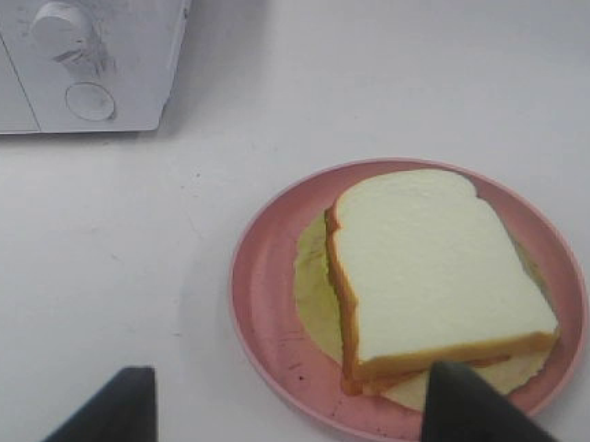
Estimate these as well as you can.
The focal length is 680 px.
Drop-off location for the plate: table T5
Please compute the straight-line distance between pixel [181, 393] and the sandwich at pixel [431, 274]. (Unit: millimetres) No need to be exact. Return JSON. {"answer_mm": 160}
Quick one: depth of the sandwich at pixel [431, 274] in millimetres? No need to be exact. Return JSON. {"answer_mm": 381}
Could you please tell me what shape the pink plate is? Round
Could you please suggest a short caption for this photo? Sandwich on a pink plate
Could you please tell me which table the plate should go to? Table T5
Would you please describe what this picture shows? A sandwich made with white bread sits on a round pink plate on a white surface, with part of a grey appliance-like object at the upper left and dark gripper tips at the bottom edge.
